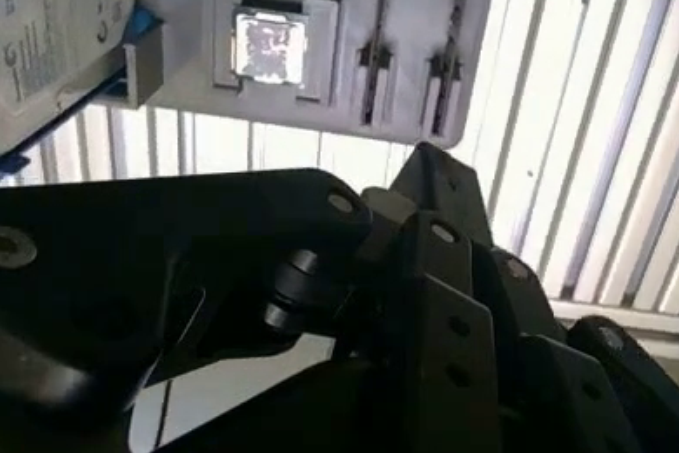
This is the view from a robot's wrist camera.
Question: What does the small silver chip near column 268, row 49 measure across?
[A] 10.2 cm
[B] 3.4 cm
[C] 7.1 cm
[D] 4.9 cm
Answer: [B] 3.4 cm

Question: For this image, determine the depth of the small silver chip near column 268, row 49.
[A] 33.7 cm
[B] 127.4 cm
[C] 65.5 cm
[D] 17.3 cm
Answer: [A] 33.7 cm

